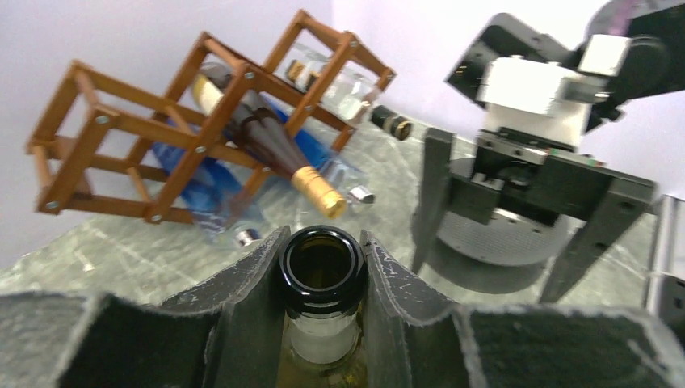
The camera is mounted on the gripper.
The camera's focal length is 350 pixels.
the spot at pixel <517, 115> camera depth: 23.7 centimeters
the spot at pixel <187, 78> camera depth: 47.4 centimeters
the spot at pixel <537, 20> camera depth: 55.3 centimeters
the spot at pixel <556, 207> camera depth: 24.7 centimeters
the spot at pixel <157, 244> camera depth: 50.4 centimeters
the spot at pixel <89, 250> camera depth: 49.6 centimeters
